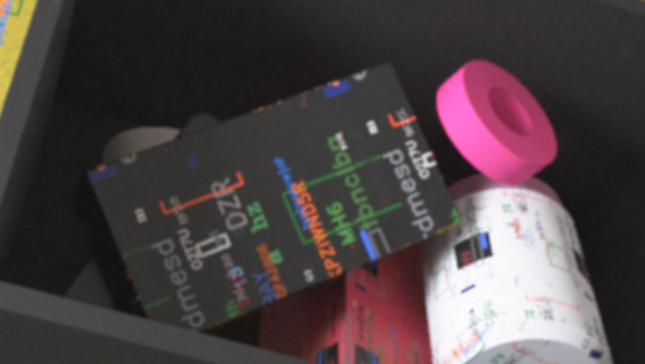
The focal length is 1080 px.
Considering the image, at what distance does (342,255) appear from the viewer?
527 millimetres

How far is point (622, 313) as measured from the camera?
66.5 centimetres

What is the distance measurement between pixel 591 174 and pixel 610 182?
0.015m

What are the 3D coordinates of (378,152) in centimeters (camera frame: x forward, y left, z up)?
(54.6, -2.8, 1.5)

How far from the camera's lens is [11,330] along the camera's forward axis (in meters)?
0.398

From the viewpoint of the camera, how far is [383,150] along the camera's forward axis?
1.797 ft

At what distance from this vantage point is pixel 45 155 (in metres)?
0.670

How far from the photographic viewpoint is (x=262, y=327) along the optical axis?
23.51 inches

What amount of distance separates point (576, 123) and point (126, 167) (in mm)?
290

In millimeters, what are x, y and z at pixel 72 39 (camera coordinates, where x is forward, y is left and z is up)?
(642, 150, 85)

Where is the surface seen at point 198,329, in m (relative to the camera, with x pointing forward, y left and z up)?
(0.495, 0.057, -0.068)

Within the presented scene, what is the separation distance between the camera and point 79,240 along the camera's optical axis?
0.648m

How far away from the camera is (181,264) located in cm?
50.0

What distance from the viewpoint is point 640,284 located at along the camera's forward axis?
655mm
